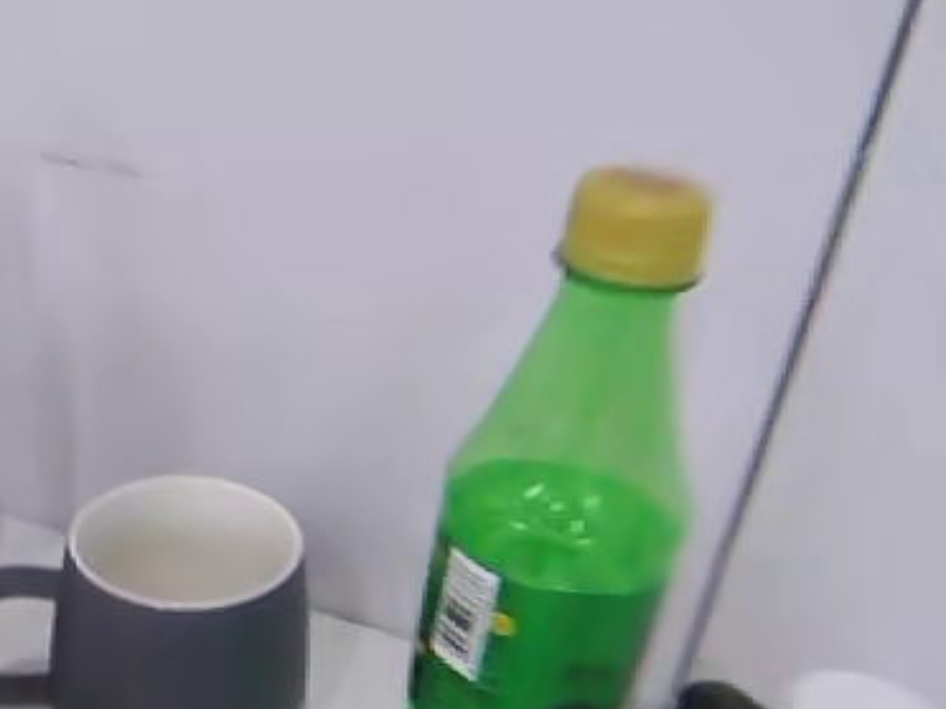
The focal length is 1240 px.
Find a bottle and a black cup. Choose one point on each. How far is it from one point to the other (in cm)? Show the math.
Bottle: pixel (568, 489), depth ≈ 28.6 cm
Black cup: pixel (171, 684), depth ≈ 38.8 cm
Gap across the image ≈ 11.8 cm
Depth gap = 38.8 − 28.6 = 10.2 cm
Total distance = √(gap across the image² + depth gap²) = √(11.8² + 10.2²) = 15.6 cm
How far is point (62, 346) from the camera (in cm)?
51.4
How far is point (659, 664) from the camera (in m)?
0.478
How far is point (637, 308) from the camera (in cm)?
27.8
